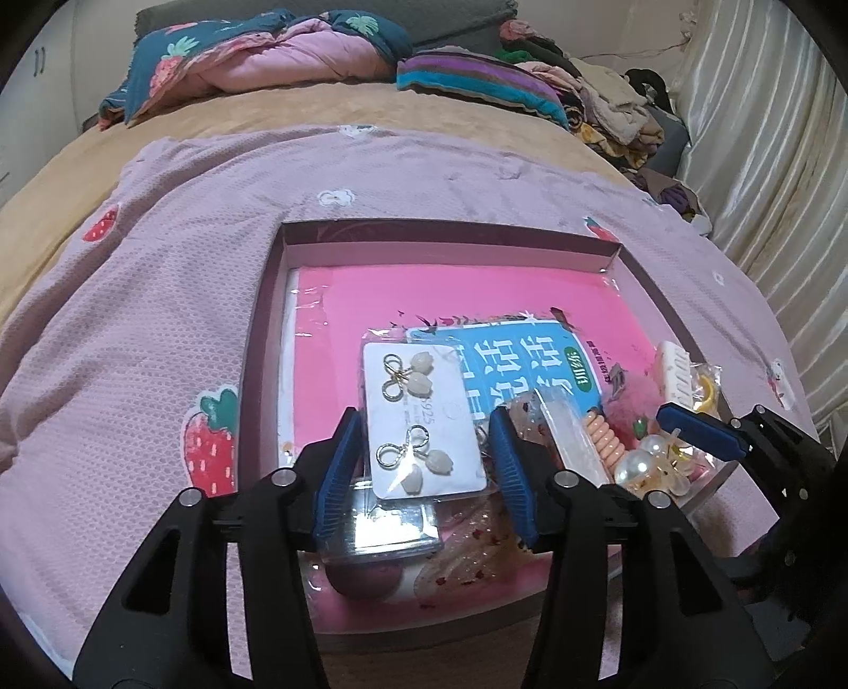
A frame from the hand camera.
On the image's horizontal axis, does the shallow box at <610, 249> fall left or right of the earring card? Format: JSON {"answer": "right"}
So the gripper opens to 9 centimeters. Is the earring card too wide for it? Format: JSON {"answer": false}
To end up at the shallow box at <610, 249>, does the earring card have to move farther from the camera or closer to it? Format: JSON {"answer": "farther"}
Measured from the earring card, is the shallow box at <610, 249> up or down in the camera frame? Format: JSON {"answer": "up"}
